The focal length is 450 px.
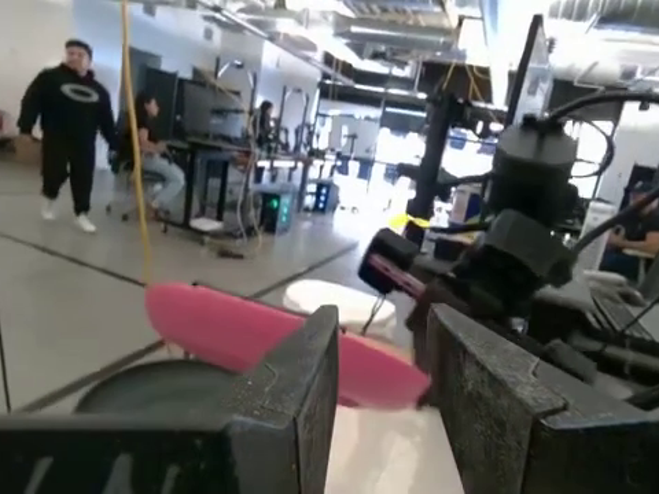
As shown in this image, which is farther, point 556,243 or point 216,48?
point 216,48

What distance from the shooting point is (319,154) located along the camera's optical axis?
504.6 cm

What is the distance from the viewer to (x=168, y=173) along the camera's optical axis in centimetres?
403.9

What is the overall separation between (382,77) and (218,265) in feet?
10.326

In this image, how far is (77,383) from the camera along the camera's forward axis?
186.1 centimetres

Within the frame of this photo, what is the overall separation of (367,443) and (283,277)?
2.947m

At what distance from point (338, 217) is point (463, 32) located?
250.8cm

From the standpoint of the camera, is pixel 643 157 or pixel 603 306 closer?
pixel 603 306

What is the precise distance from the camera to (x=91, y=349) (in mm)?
2117

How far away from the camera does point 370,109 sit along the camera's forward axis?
5.079 meters

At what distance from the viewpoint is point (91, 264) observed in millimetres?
3107

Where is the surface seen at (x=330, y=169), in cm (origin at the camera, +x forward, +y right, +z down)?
(505.1, 1.2, -87.7)

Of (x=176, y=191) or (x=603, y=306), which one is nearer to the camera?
(x=603, y=306)

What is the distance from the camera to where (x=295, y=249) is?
4.303 meters

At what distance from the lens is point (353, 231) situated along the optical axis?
5.210 m

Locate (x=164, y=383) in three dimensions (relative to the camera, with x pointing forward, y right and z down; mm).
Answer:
(483, -178, 147)

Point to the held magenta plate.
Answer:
(232, 330)

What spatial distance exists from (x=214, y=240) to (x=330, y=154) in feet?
5.920
